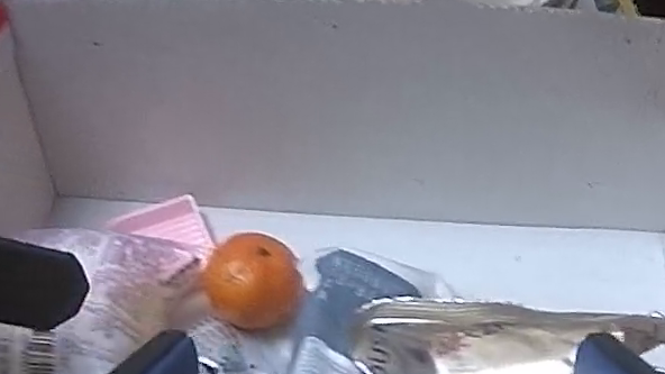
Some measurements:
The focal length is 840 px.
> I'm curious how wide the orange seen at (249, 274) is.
3.6 centimetres
